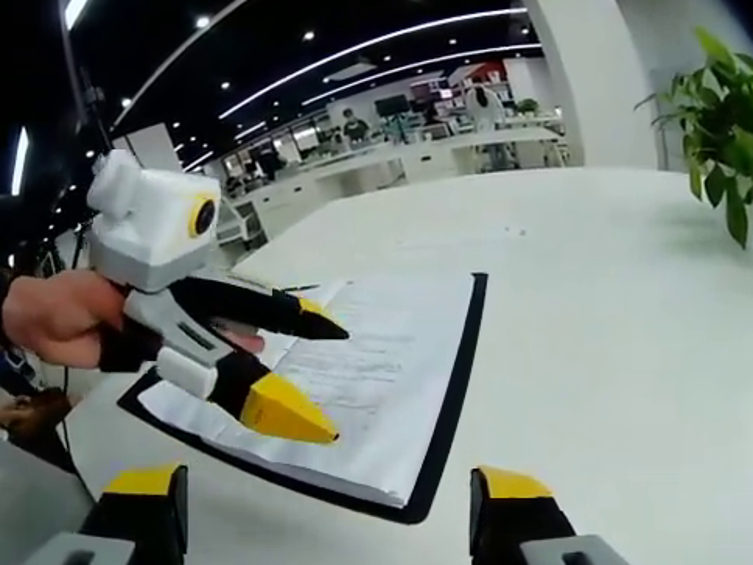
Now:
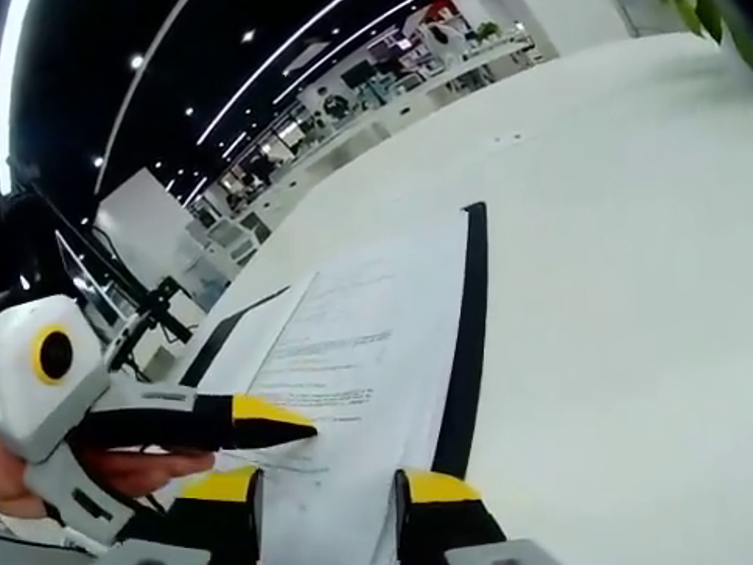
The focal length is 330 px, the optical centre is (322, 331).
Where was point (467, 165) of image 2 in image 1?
[478, 241]
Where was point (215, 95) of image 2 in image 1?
[254, 79]
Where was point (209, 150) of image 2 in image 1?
[226, 127]
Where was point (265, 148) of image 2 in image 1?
[277, 143]
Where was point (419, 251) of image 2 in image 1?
[435, 293]
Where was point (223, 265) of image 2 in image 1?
hidden
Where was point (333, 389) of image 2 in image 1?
[369, 365]
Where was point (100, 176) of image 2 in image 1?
[121, 116]
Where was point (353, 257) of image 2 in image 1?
[380, 281]
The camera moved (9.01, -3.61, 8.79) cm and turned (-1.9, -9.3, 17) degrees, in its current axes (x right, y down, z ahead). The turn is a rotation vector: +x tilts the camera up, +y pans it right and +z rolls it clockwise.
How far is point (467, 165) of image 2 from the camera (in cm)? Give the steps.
Match in image 1: (478, 241)
Lens distortion: too large to triangulate
Depth by eye ≈ 33.0 cm
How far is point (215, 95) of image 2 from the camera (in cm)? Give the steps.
Match in image 1: (254, 79)
Lens distortion: too large to triangulate
Depth by eye ≈ 394.5 cm
